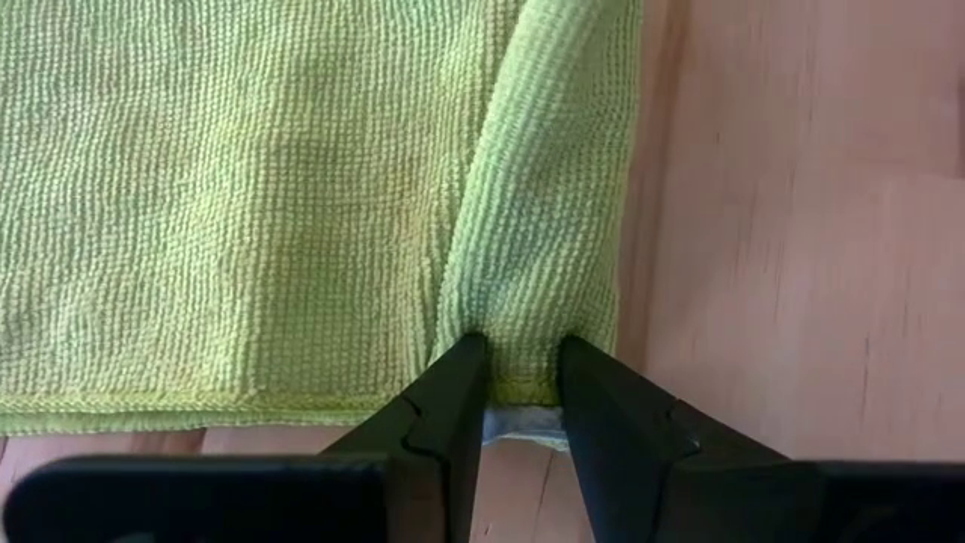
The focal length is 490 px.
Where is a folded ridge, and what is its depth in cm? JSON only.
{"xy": [531, 309], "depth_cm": 9.8}
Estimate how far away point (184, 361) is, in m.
0.103
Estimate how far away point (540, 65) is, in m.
0.097
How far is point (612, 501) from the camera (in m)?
0.075
